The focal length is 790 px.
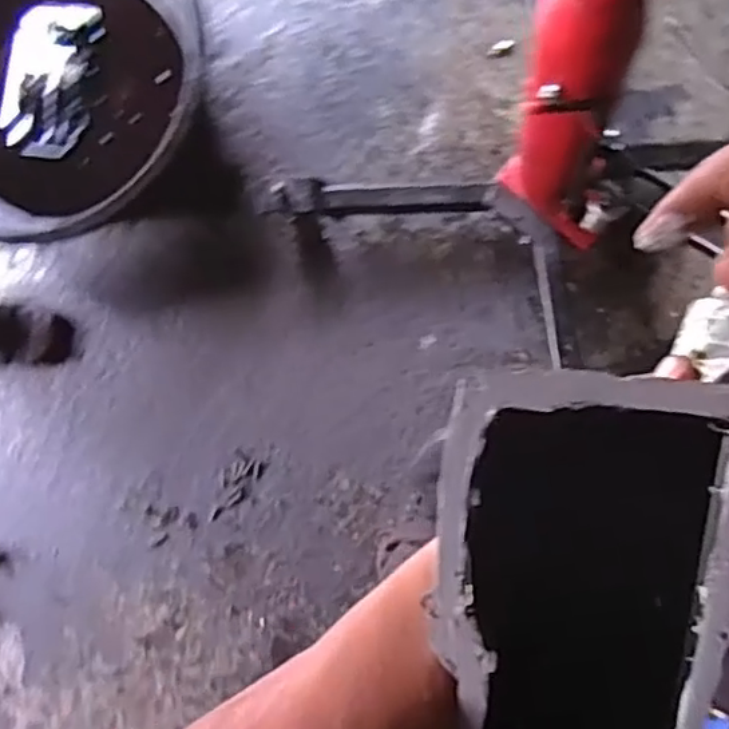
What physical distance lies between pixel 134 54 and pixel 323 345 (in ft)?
1.941

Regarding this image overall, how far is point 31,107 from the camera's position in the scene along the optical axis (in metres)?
1.379

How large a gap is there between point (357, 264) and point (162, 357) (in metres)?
0.374

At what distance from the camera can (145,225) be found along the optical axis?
1380 millimetres

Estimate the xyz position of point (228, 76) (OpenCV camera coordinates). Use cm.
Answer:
(-23.0, -49.4, 138.5)

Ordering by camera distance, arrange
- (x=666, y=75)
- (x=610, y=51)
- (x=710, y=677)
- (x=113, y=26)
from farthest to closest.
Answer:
(x=113, y=26), (x=666, y=75), (x=610, y=51), (x=710, y=677)

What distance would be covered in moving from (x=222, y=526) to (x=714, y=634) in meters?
1.137

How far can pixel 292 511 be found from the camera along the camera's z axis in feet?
4.364

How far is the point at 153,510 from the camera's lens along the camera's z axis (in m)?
1.373

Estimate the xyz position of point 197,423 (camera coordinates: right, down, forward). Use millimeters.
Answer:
(-284, 103, 1379)

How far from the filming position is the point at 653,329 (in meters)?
1.223

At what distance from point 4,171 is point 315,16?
591mm

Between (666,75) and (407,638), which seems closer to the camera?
(407,638)

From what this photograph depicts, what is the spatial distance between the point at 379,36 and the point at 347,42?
0.188 feet

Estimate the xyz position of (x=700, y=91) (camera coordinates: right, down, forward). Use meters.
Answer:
(0.558, -0.450, 1.276)

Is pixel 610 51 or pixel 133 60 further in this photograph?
pixel 133 60

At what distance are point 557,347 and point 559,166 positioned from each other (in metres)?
0.271

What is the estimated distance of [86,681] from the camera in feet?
4.428

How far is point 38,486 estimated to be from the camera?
139.7cm

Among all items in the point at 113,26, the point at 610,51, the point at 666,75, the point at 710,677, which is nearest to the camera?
the point at 710,677

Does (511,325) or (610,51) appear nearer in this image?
(610,51)

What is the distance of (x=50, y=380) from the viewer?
1.397 meters

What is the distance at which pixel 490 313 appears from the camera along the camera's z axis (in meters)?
1.304
